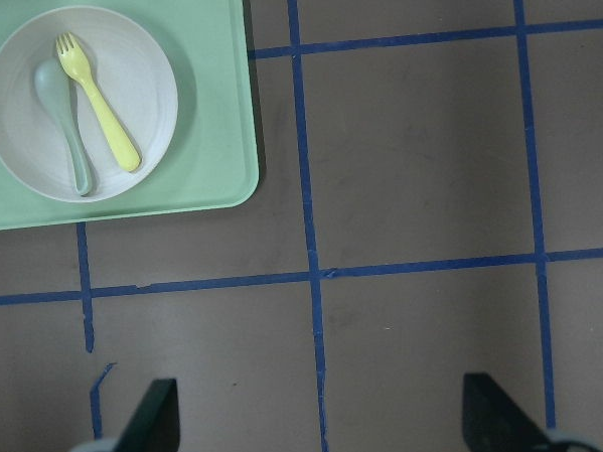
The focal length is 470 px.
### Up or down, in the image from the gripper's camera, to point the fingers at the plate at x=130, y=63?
up

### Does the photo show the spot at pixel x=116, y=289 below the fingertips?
nope

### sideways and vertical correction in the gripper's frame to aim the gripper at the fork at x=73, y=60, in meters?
0.229 m to the left; 0.186 m up

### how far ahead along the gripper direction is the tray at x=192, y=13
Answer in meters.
0.353 m

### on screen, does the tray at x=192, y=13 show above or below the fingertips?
above

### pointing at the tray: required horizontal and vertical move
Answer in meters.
0.109 m to the left; 0.237 m up

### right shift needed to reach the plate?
nope

